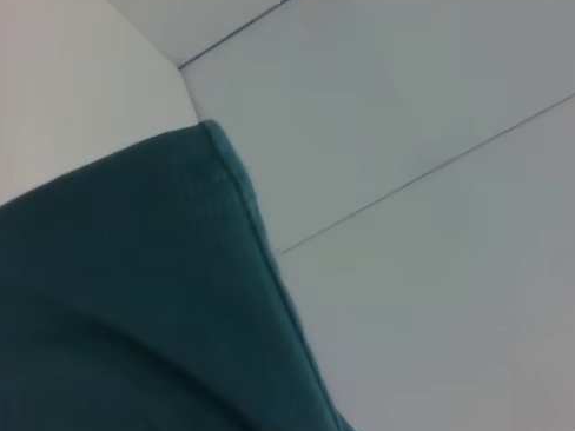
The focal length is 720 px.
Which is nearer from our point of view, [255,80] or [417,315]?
[417,315]

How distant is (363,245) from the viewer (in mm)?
1035

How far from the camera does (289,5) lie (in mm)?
1189

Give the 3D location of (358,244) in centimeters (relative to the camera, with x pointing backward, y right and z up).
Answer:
(-103.8, 10.3, -4.2)

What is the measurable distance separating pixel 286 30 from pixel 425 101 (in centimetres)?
27.7

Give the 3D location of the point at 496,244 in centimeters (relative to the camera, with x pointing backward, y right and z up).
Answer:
(-96.1, 27.7, -3.8)

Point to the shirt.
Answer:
(80, 340)

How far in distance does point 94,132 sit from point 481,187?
519 millimetres

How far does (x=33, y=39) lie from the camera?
2.541ft

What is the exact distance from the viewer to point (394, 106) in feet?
3.525

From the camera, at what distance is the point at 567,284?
35.87 inches

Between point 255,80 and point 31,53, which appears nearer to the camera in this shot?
point 31,53

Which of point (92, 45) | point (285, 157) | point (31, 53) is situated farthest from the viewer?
point (285, 157)

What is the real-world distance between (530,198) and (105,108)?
22.00 inches

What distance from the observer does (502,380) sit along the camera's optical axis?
0.909 meters

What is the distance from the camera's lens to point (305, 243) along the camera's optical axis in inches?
42.20

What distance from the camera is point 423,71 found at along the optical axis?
1.071 meters

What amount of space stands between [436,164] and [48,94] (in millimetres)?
541
